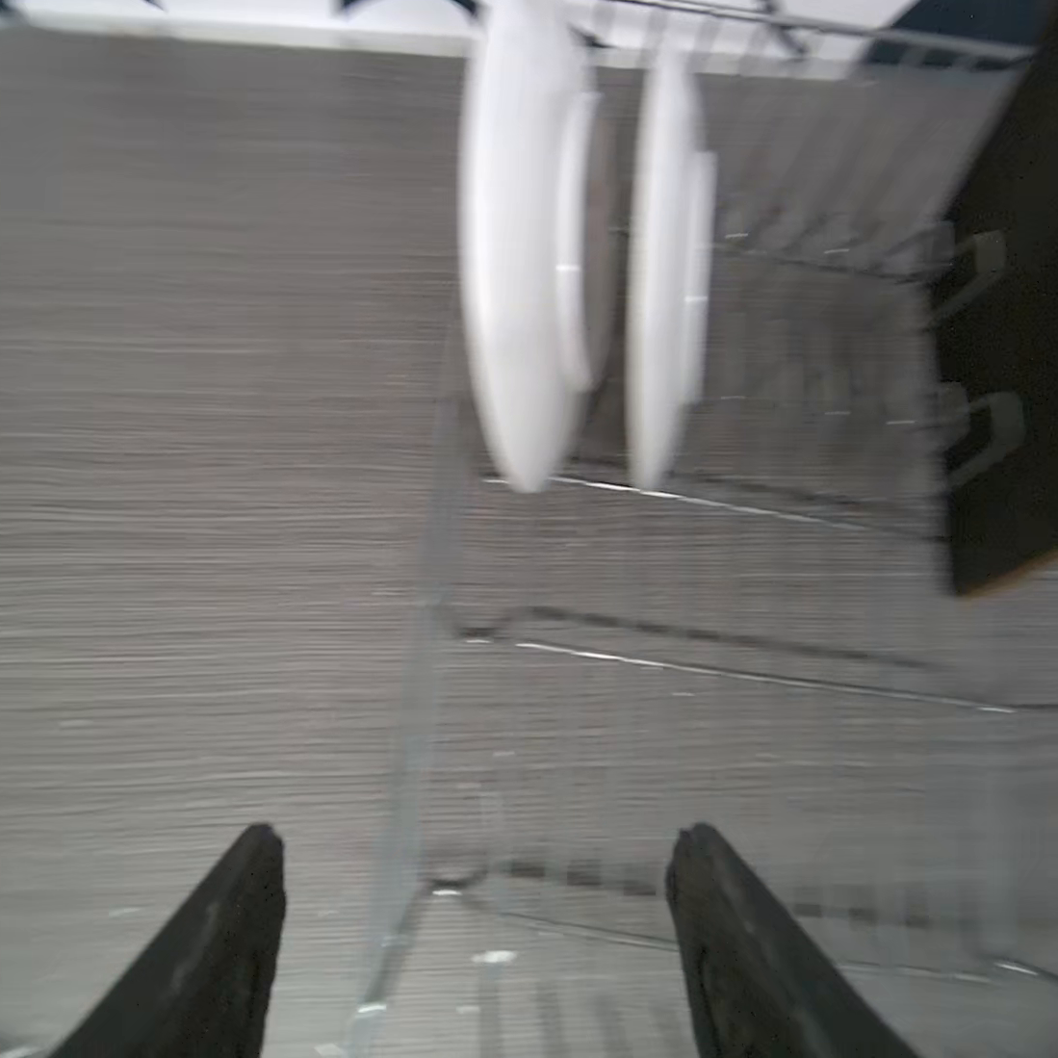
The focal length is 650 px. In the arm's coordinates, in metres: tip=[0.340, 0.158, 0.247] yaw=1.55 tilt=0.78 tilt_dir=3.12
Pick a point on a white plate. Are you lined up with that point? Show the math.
White plate: at (534, 133)
Going straight down, the gripper lands at: (477, 758)
Gap right in the image: about 0.019 m
Gap up in the image: about 0.186 m
Image right, in the arm's axes = (cos(yaw), sin(yaw)) = (cos(1.55), sin(1.55)) = (0.021, 1.000)
Image up, in the arm's axes = (-sin(yaw), cos(yaw)) = (-1.000, 0.021)
Move = gap right * image right + gap up * image up = 0.019 * (0.021, 1.000) + 0.186 * (-1.000, 0.021) = (-0.186, 0.023) m
Target = tip + move = (0.340, 0.158) + (-0.186, 0.023) = (0.154, 0.181) m
Length of the move = sqrt((-0.186)^2 + 0.023^2) = 0.187 m
Lined up (within 0.02 m)? 0.187 >= 0.02, so no
